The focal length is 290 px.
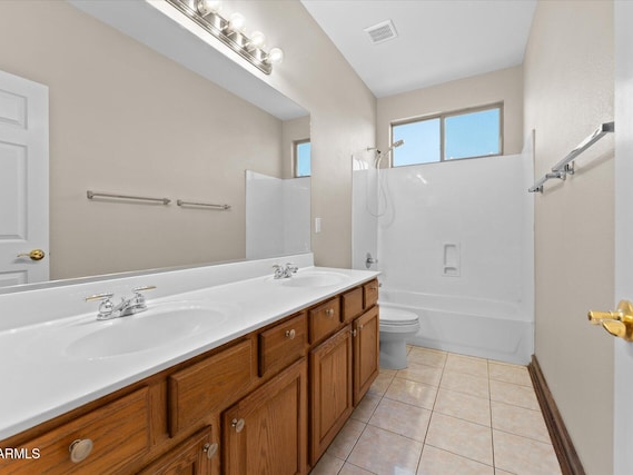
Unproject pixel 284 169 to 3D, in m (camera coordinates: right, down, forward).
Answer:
(-0.21, -0.44, 1.88)

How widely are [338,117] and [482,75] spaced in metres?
1.67

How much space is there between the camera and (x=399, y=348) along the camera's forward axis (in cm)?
229

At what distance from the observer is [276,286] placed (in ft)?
4.70

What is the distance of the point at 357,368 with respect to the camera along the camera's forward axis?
1616 mm

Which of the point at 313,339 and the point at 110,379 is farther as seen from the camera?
the point at 313,339

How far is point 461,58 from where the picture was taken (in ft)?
8.91

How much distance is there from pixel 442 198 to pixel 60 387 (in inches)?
128

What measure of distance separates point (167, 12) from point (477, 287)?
10.5 feet

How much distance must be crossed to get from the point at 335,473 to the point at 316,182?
1.73 m

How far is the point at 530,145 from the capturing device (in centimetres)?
240

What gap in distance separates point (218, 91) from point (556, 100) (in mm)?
1803

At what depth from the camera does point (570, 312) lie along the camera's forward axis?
1361 mm

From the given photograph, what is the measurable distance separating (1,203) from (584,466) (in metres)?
2.22

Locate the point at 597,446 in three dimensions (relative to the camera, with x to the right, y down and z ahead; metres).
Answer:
(1.02, 0.76, 1.06)

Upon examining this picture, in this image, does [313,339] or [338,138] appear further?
[338,138]

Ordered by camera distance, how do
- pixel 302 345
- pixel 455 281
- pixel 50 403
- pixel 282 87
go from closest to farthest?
pixel 50 403, pixel 302 345, pixel 282 87, pixel 455 281

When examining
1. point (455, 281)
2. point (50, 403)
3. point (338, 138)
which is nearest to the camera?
point (50, 403)

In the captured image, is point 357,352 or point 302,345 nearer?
point 302,345

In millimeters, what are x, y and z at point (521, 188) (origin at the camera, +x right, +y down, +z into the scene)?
(1951, -466, 2778)

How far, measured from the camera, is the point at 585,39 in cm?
118

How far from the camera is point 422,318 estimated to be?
2.73 m

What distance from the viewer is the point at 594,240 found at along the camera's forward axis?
107 centimetres
